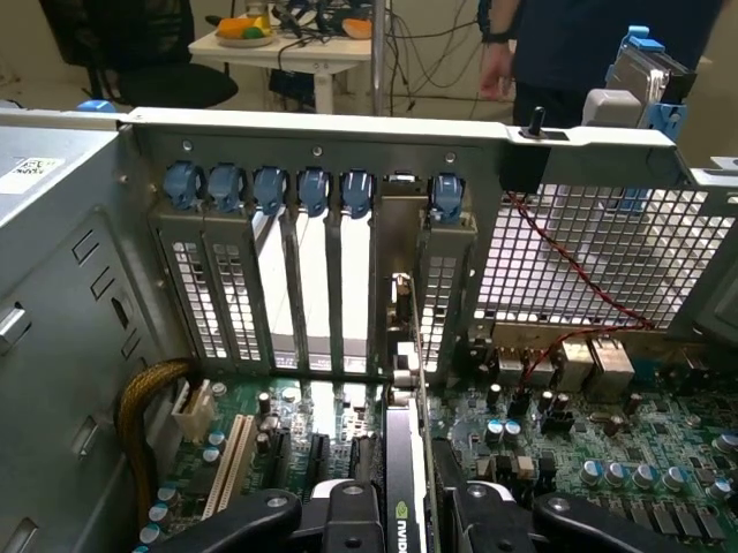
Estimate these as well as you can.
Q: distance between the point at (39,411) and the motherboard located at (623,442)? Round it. roughly 0.27 meters
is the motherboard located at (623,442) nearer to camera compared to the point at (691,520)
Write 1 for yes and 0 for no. 0
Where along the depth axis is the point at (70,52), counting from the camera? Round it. roughly 3.13 meters
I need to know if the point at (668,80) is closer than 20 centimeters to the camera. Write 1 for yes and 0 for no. 0
